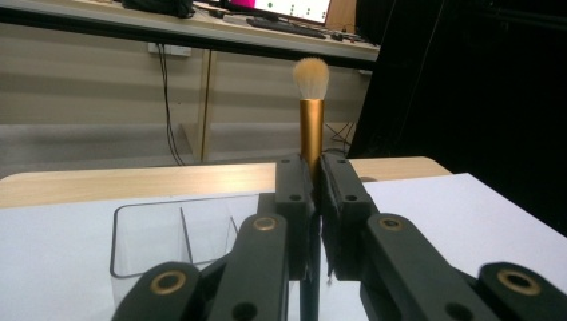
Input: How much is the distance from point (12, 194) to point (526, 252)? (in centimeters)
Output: approx. 69.5 cm
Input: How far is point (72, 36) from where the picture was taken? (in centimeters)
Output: approx. 109.1 cm
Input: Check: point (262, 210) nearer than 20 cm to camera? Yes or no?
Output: yes
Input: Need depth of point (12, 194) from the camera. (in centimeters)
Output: approx. 34.5 cm
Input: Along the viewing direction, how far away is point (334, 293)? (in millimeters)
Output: approx. 297 mm
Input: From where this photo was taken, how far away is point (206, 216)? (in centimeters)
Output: approx. 22.8 cm
